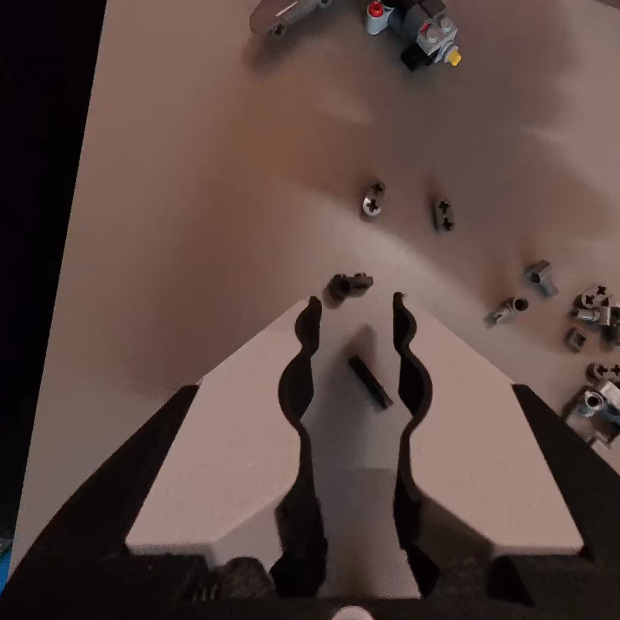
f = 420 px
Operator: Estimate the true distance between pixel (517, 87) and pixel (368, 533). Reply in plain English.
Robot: That's roughly 0.204 meters.
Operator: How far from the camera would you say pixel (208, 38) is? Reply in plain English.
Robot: Pixel (208, 38) sits about 0.182 meters away.
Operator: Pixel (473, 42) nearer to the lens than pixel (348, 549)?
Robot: No.
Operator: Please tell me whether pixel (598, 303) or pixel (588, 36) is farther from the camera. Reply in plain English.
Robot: Pixel (588, 36).
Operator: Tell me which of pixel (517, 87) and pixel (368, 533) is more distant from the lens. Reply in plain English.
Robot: The farther one is pixel (517, 87).
